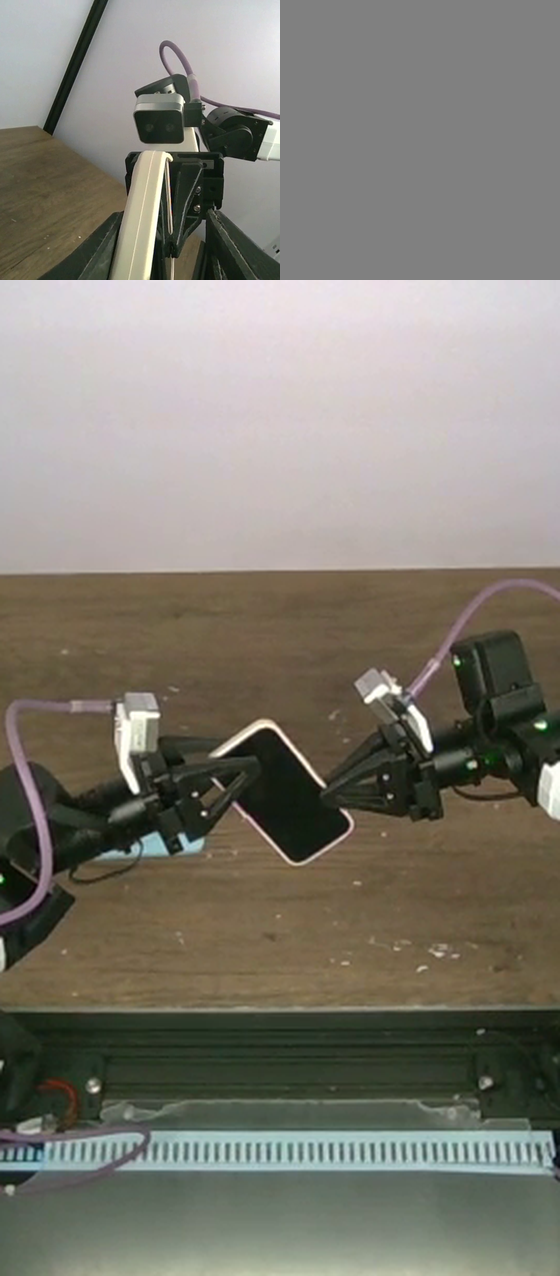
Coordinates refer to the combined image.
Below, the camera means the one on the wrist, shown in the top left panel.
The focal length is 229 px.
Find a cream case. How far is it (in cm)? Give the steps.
Location: (143, 216)
Endpoints: (124, 213), (158, 220)
Size in pixels = sqrt((158 - 124)^2 + (220 - 213)^2) = 35 px
True size: about 1.3 cm
Depth = focal length * true size / size in pixels = 229 * 1.3 / 35 = 8.5 cm
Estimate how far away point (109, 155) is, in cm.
83.1
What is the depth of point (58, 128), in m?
0.881
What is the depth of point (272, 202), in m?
0.703
